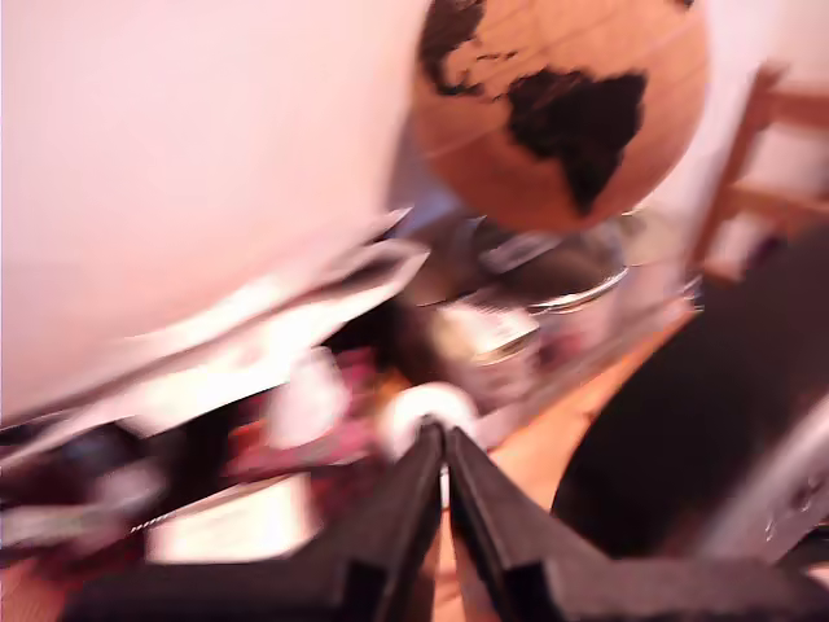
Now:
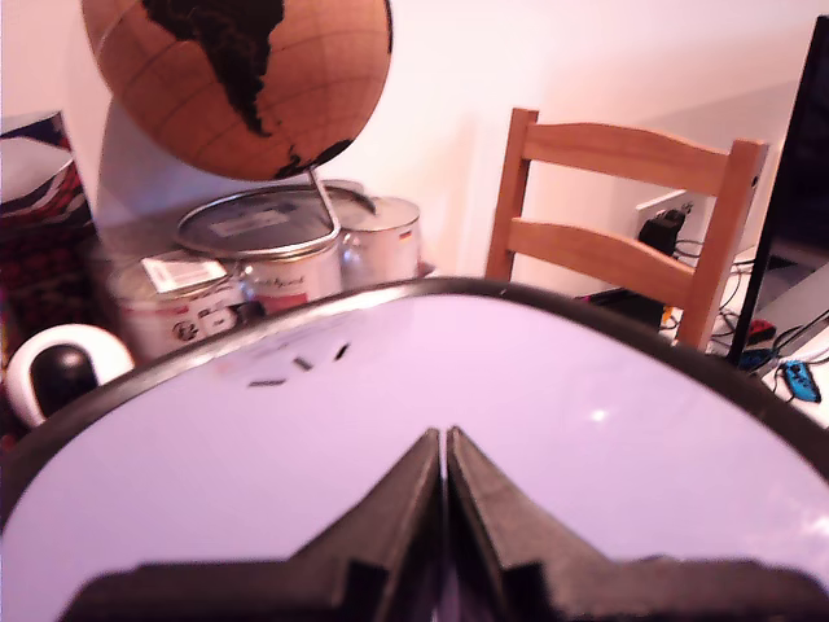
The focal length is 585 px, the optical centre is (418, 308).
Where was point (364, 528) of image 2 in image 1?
on the gripper
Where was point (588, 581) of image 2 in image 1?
on the gripper
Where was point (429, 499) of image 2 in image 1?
on the gripper
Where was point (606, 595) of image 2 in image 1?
on the gripper
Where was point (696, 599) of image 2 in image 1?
on the gripper
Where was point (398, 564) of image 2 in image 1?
on the gripper
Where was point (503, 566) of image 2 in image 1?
on the gripper
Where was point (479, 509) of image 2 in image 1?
on the gripper
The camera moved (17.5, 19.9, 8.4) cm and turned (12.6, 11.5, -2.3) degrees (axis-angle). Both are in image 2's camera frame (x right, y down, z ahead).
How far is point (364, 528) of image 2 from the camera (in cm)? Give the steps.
In image 1: it moves with the camera, so can't triangulate
Estimated depth ≈ 8.8 cm
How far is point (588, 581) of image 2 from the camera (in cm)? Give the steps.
In image 1: it moves with the camera, so can't triangulate
Estimated depth ≈ 5.5 cm
